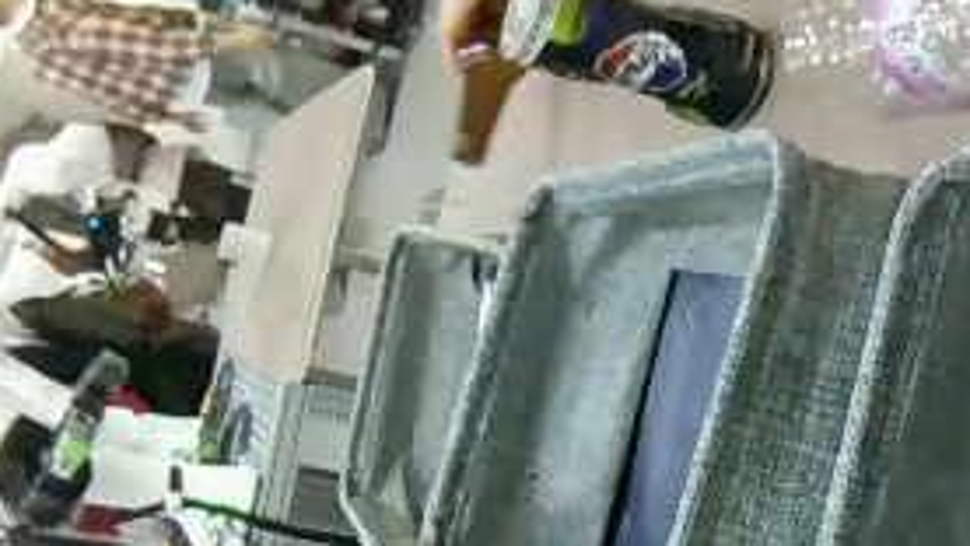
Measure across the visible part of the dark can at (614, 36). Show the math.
Real span ≈ 14.0 cm
Endpoints: (513, 3), (769, 88)
Apparent span = √((769 − 513)² + (88 − 3)²) = 270 px
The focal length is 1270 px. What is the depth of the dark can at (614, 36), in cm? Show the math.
Depth = focal length × real span ÷ apparent span = 1270 × 14.0 ÷ 270 = 65.9 cm
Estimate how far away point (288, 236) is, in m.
2.580
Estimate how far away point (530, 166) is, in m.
0.941
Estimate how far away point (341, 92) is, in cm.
247.0
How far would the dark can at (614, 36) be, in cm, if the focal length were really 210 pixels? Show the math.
Depth = focal length × real span ÷ apparent span = 210 × 14.0 ÷ 270 = 10.9 cm
